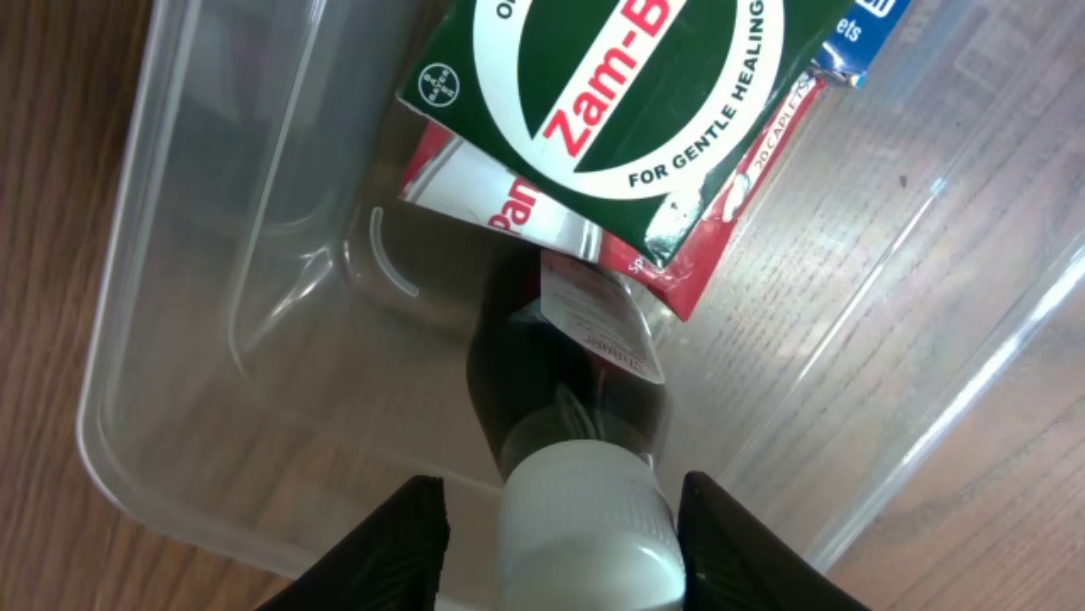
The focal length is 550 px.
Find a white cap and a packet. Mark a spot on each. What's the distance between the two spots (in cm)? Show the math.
White cap: pixel (589, 554), depth ≈ 7.4 cm
Packet: pixel (612, 94), depth ≈ 10.1 cm
Offset in the image plane ≈ 7.3 cm
Depth offset = 10.1 − 7.4 = 2.7 cm
Straight-line distance = √(offset in the image plane² + depth offset²) = √(7.3² + 2.7²) = 7.8 cm
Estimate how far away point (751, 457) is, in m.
0.213
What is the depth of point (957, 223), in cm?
18.2
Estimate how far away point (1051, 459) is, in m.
0.218
